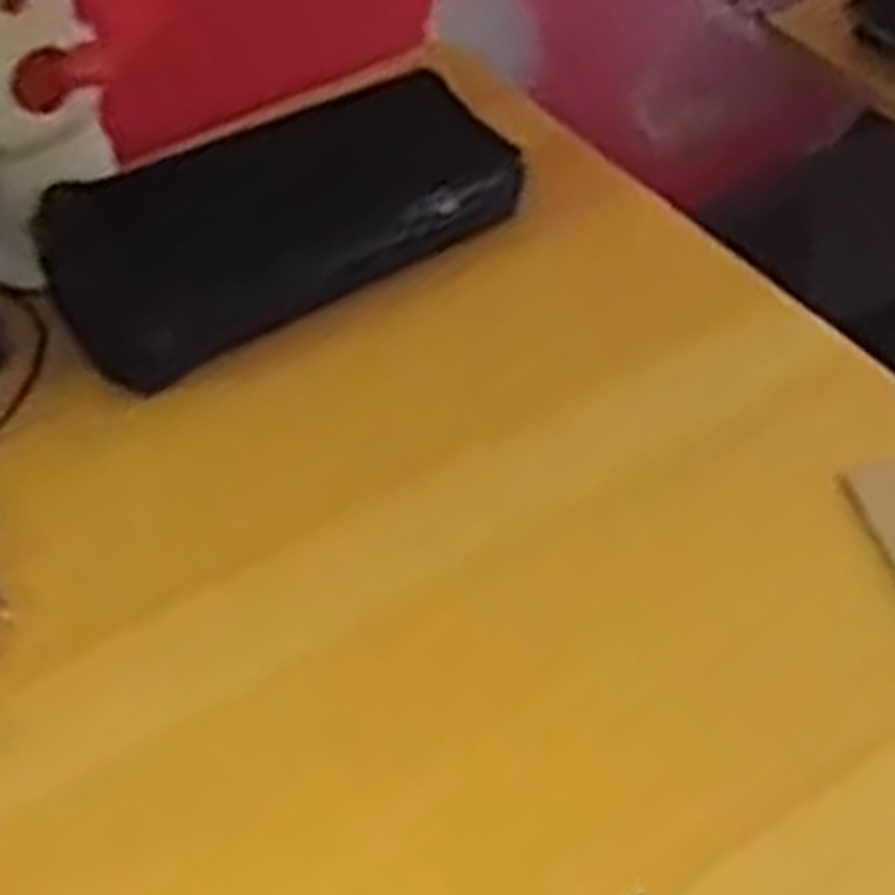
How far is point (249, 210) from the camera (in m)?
0.68
